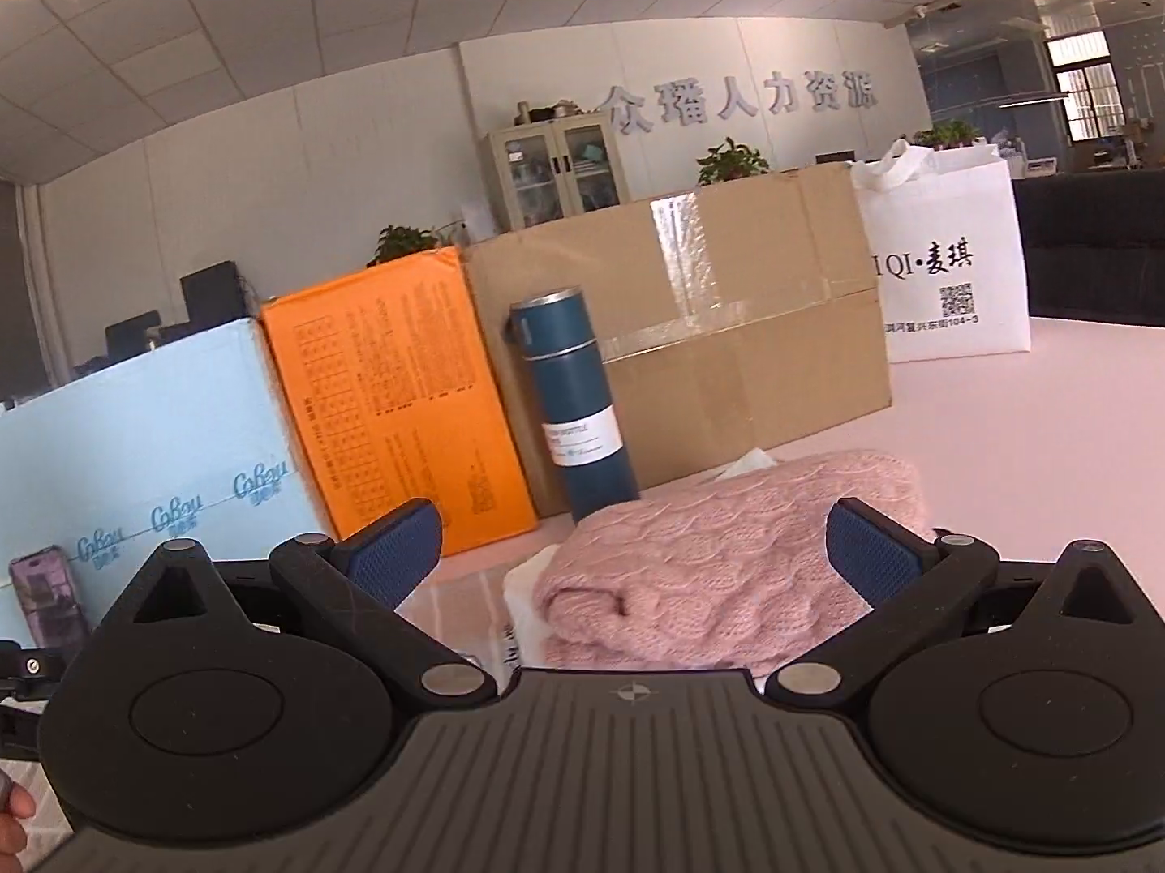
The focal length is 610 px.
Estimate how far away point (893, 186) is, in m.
0.64
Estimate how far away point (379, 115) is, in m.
3.64
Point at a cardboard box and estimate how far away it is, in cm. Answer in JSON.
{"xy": [731, 323], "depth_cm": 59.5}
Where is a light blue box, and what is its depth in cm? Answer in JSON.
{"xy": [163, 452], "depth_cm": 39.2}
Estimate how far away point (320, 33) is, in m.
2.84
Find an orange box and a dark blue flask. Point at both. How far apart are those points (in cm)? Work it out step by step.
Orange box: pixel (406, 387), depth ~ 53.0 cm
Dark blue flask: pixel (577, 404), depth ~ 49.6 cm
Gap in the image plane ~ 16.1 cm
Depth gap = 53.0 - 49.6 = 3.4 cm
Total distance = sqrt(gap in the image plane**2 + depth gap**2) = sqrt(16.1**2 + 3.4**2) = 16.5 cm
